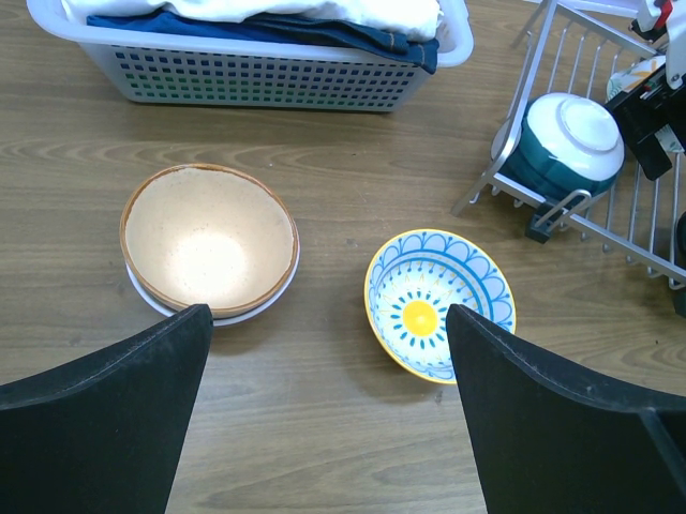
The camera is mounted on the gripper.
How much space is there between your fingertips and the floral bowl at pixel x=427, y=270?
approx. 22.8 cm
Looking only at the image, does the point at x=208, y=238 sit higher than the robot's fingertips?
yes
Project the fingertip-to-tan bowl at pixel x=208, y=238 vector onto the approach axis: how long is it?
approx. 14.0 cm
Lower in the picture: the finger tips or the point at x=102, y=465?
the point at x=102, y=465
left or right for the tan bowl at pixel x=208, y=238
left
